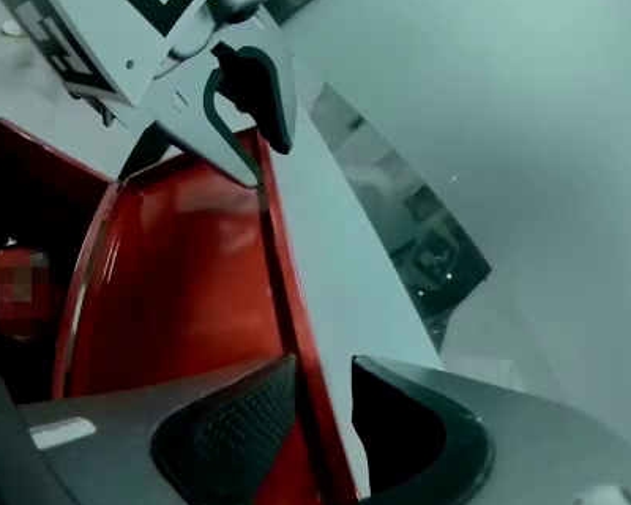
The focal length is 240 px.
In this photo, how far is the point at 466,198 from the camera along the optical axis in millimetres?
126

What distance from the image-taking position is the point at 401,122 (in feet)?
0.568

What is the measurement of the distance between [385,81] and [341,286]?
0.663 feet

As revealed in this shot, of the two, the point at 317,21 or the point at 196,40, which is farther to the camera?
the point at 317,21

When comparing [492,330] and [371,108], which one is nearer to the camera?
[492,330]

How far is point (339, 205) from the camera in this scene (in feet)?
0.587

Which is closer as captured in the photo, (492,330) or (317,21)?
(492,330)

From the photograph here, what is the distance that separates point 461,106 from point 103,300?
313 mm

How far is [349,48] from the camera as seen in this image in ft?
0.843

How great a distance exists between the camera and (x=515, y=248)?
0.333 ft

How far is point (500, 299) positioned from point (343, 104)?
0.770 feet

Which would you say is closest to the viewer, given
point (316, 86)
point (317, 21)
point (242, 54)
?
point (242, 54)

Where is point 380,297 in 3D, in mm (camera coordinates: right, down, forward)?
(39, 27, 137)

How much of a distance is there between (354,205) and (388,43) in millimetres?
215

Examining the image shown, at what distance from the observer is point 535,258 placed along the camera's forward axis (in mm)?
93

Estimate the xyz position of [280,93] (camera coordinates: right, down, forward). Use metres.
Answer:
(-0.024, -0.105, 0.139)

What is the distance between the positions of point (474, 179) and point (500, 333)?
0.090 meters

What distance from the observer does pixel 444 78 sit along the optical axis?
6.05 inches

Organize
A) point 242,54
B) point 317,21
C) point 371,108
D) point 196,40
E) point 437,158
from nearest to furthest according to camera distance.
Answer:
point 196,40 → point 242,54 → point 437,158 → point 371,108 → point 317,21

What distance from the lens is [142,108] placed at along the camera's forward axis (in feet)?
0.273

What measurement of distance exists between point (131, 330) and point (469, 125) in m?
0.275

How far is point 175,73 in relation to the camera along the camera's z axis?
0.086 metres

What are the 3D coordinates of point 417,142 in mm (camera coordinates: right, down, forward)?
(76, -82, 159)
